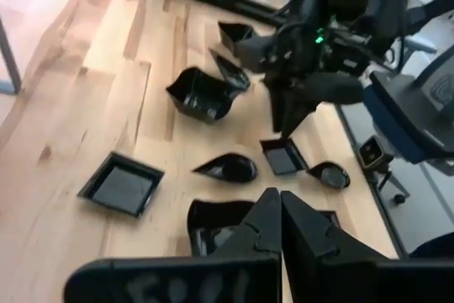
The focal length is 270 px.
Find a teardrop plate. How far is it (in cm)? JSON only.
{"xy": [229, 167], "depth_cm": 35.7}
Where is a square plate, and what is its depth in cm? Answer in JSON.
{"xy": [121, 183], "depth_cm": 29.1}
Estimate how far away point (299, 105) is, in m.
0.36
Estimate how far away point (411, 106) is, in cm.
140.0
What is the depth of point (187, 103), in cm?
40.4
